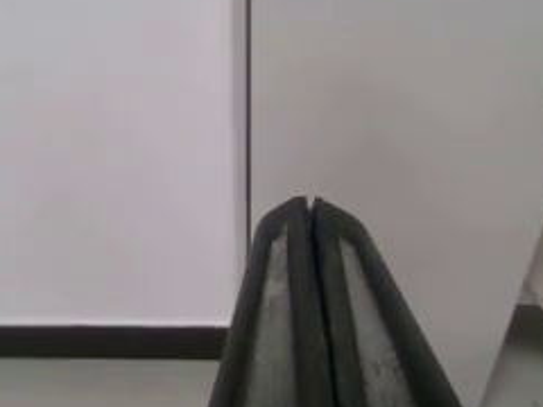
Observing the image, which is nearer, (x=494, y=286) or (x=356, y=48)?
(x=356, y=48)

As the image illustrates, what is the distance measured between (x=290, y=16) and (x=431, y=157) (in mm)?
170

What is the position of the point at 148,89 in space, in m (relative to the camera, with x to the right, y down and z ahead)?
(-0.147, -0.135, 0.889)

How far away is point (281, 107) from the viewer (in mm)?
556

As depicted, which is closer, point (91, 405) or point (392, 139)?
point (392, 139)

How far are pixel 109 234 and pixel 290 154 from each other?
513 mm

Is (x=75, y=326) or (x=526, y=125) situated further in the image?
(x=75, y=326)

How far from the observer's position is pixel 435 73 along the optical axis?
0.552m

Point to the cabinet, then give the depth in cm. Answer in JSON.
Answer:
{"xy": [435, 134], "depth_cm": 58.6}

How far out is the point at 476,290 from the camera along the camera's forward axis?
0.709 metres

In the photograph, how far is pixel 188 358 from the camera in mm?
1180

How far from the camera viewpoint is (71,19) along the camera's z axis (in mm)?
832

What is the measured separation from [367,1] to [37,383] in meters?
0.871

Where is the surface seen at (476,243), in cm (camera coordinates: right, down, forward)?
(18.1, 3.6, 66.5)

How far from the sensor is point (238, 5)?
0.497 m

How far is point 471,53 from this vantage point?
0.543m

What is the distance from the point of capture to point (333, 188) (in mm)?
610

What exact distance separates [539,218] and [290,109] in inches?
9.91
